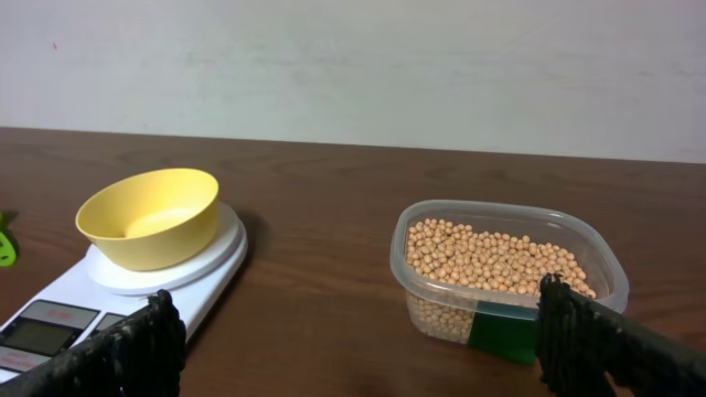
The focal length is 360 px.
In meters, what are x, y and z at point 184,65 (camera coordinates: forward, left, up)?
(0.616, 0.285, 0.227)

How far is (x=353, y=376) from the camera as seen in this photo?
26.0 cm

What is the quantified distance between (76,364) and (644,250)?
1.522 feet

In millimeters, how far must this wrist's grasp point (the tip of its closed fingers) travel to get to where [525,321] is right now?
186

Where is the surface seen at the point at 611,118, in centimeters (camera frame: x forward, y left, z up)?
(51.2, -37.9, 11.3)

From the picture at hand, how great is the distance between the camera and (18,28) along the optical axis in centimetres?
65.1

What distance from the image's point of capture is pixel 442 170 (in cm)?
53.3

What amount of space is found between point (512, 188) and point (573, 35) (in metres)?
0.217

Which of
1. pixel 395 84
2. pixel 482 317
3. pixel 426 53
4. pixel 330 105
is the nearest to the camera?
pixel 482 317

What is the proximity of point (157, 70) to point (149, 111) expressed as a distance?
0.090 meters

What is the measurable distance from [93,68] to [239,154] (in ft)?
1.116

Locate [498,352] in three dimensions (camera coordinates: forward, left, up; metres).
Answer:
(0.266, -0.111, -0.116)

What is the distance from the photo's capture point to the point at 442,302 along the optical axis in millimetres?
243

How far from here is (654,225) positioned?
400mm

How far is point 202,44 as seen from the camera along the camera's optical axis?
0.590 meters

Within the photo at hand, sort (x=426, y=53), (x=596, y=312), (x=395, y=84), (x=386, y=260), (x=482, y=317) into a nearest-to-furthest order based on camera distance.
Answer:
(x=596, y=312)
(x=482, y=317)
(x=386, y=260)
(x=426, y=53)
(x=395, y=84)

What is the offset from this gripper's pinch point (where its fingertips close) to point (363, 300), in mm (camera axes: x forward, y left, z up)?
(228, -13, -59)

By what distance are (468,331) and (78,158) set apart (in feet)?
2.271

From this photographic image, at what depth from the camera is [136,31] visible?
1.980 ft

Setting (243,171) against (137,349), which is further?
(243,171)

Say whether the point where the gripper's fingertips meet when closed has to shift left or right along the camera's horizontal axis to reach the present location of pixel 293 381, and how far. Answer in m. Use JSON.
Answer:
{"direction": "left", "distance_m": 0.040}

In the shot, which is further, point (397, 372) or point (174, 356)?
point (397, 372)

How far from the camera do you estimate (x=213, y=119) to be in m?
0.659

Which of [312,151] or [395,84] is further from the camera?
[312,151]

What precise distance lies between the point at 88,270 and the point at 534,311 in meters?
0.361

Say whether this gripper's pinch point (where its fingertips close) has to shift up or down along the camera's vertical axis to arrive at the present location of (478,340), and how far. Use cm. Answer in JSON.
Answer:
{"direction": "down", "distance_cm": 7.1}

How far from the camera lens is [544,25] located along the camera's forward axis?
1.550 feet
